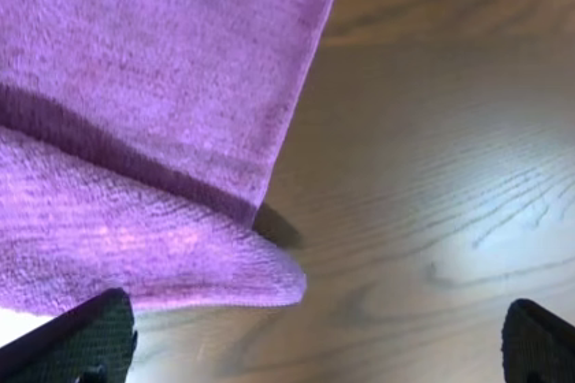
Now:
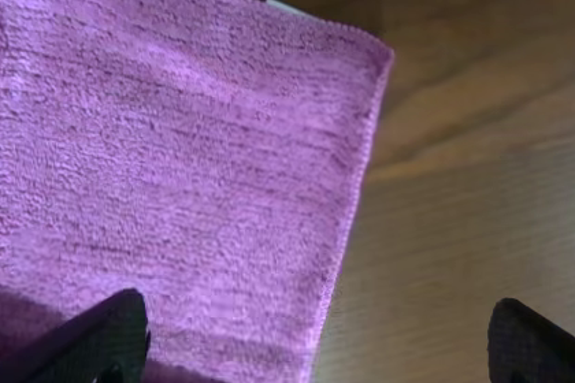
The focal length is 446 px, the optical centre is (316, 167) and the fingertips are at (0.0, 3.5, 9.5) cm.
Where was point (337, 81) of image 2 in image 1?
out of view
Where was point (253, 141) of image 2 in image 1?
[246, 2]
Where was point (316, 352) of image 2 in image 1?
[274, 165]
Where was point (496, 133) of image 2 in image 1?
[397, 25]
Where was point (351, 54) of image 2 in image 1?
out of view
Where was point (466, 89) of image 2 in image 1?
out of view
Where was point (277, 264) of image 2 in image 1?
[252, 97]
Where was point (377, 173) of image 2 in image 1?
[324, 38]
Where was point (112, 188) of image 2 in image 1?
[142, 21]
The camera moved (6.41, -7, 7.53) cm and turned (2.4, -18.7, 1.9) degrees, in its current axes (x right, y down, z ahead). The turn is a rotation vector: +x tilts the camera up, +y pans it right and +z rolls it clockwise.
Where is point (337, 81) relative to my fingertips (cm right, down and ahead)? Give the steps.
Same point in image 1: out of view, so can't triangulate
Depth by eye ≈ 16.4 cm
Right of the camera = (x - centre x) × depth / focal length = (337 - 316) × 16.4 / 446 = 0.8 cm
Down from the camera = (y - centre y) × depth / focal length = (81 - 167) × 16.4 / 446 = -3.2 cm
Offset = (right, down, depth) - fingertips = (0.8, -3.2, 16.4) - (0.0, 3.5, 9.5) = (0.8, -6.7, 6.9) cm
Would the fingertips close on that exact spot? no
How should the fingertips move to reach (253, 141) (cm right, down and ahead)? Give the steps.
Same point in image 1: (246, 2)
Lens distortion: small
Without the rotation = (246, 2) rotated by (-2.4, 18.7, -1.9) degrees = (388, 23)
Parallax in x = 388 - 253 = 135 px
Pixels from centre = 388 - 316 = 72 px
Depth = (focal length × move right - pixels from centre × move ahead) / parallax = (446 × 6.41 - 72 × 7.53) / 135 = (2858.86 - 542.16) / 135 = 2316.7 / 135 = 17.2 cm
Right of the camera = (x - centre x) × depth / focal length = (253 - 316) × 17.2 / 446 = -2.4 cm
Down from the camera = (y - centre y) × depth / focal length = (141 - 167) × 17.2 / 446 = -1.0 cm
Offset = (right, down, depth) - fingertips = (-2.4, -1.0, 17.2) - (0.0, 3.5, 9.5) = (-2.4, -4.5, 7.7) cm
Would the fingertips close on that exact spot? no
